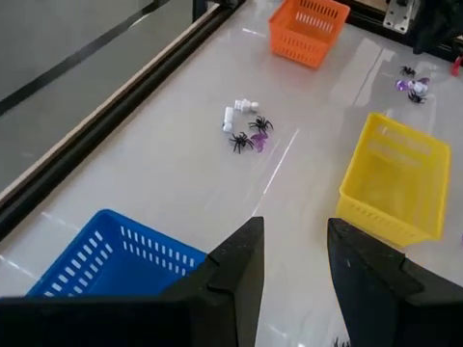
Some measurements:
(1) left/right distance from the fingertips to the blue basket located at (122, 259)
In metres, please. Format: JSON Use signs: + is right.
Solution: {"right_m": -0.154}
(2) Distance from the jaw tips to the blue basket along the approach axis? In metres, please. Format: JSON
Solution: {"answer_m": 0.159}
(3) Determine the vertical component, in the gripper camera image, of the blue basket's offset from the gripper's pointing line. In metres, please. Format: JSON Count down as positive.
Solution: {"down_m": 0.124}
